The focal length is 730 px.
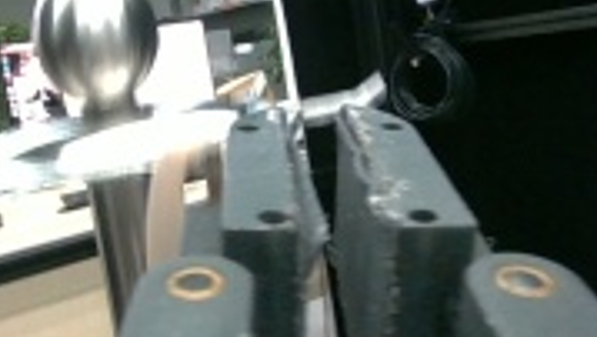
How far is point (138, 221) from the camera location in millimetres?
183

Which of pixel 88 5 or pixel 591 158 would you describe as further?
pixel 591 158

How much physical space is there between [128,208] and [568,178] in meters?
1.259

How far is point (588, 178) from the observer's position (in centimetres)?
129.6

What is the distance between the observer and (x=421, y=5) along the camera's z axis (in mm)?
1454

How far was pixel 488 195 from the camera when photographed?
146.8 centimetres

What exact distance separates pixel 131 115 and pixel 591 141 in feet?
4.034

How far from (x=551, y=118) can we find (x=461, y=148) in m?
0.217

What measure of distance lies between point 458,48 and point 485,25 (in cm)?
7.8

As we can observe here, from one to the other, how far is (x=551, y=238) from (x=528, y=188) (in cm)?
10.0

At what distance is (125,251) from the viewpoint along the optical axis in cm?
18.4

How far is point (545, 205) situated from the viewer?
4.503ft

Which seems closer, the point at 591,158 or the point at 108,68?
the point at 108,68

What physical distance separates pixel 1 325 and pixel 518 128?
1.218 meters

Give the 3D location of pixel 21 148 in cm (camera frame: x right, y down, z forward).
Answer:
(-6.4, -0.5, 16.4)

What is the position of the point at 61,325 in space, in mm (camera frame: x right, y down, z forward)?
(-574, 377, 1746)

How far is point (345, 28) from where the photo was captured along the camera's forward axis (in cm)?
155.1

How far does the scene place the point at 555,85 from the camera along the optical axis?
4.292 ft

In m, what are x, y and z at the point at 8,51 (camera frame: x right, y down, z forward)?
(-0.813, -0.326, 1.962)

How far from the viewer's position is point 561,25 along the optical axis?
4.123 feet
